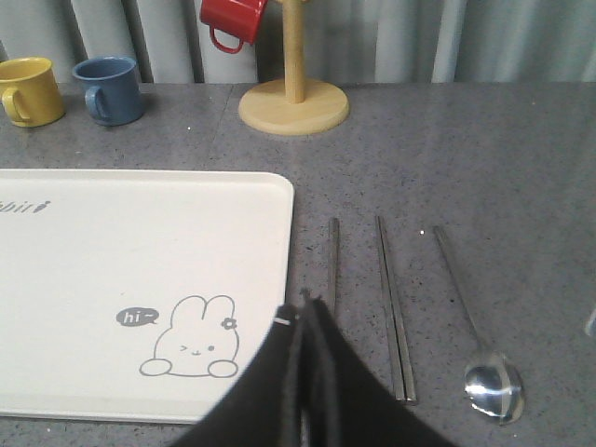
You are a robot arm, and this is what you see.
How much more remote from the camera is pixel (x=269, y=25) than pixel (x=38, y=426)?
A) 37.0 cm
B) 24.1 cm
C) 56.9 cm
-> A)
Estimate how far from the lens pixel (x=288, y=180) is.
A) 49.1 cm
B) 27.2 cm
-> A)
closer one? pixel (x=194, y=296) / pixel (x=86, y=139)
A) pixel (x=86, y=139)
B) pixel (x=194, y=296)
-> B)
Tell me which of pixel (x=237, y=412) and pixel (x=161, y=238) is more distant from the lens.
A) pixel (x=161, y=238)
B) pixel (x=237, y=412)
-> A)
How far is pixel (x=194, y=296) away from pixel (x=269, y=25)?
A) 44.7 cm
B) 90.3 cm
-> A)
